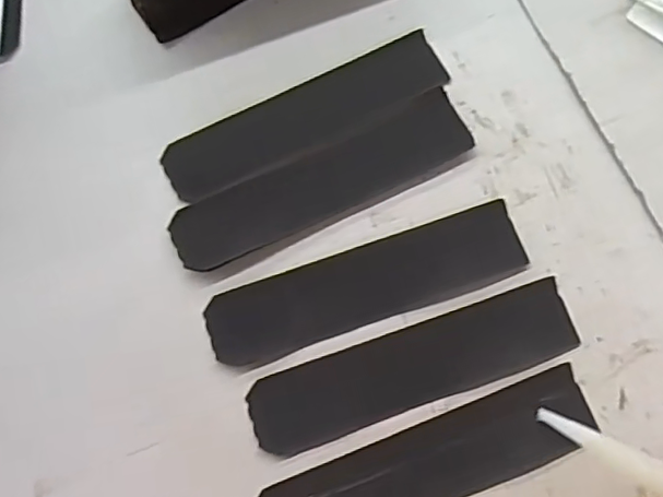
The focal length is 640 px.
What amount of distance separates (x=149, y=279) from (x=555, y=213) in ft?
0.601

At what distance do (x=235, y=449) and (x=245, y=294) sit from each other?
6.3 centimetres

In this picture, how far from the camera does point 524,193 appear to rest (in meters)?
0.295

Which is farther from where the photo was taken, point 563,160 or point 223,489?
point 563,160

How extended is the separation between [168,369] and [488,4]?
0.769 ft

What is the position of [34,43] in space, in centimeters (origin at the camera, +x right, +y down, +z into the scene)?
(-14.4, -9.9, 31.2)

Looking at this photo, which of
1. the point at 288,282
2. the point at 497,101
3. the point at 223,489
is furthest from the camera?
the point at 497,101

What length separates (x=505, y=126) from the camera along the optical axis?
305 mm

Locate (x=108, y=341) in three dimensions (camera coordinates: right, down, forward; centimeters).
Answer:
(-9.3, 3.9, 27.3)

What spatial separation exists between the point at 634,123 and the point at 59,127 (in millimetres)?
271

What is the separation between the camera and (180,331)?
0.893 feet

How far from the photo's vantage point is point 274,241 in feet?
0.935

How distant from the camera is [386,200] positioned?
0.957ft

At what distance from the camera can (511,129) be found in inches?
11.99

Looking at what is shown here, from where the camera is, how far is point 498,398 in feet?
0.881

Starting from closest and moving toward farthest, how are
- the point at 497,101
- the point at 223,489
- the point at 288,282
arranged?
the point at 223,489, the point at 288,282, the point at 497,101

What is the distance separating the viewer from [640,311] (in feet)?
0.917

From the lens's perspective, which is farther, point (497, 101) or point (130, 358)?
point (497, 101)

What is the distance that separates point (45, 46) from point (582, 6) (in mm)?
269

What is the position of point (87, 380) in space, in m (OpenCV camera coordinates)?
(-0.100, 0.054, 0.268)

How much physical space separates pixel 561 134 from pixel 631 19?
0.254ft

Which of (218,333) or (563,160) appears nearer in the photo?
(218,333)

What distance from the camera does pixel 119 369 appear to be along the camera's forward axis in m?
0.269
